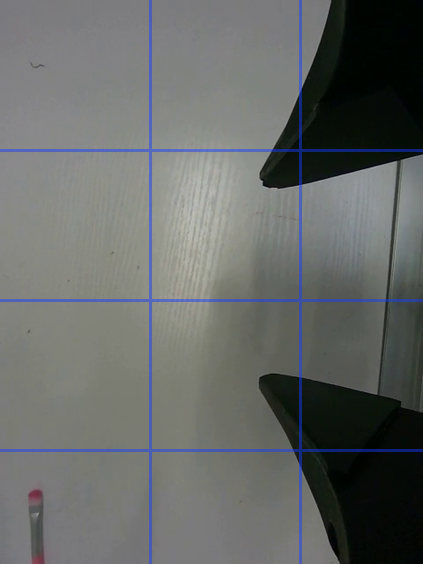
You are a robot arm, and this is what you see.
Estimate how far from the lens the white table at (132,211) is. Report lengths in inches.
9.3 inches.

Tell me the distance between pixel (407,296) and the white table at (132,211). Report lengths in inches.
7.7 inches.

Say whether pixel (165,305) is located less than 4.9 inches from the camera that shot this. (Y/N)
N.

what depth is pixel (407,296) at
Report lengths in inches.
9.2 inches.

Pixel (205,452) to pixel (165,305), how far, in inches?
3.9 inches.

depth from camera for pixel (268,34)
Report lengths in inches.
9.6 inches.

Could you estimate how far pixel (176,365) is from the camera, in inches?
9.0 inches.

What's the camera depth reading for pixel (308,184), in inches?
9.3 inches.

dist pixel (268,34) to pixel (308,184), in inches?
4.4 inches.

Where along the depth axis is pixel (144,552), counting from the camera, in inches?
8.7 inches.

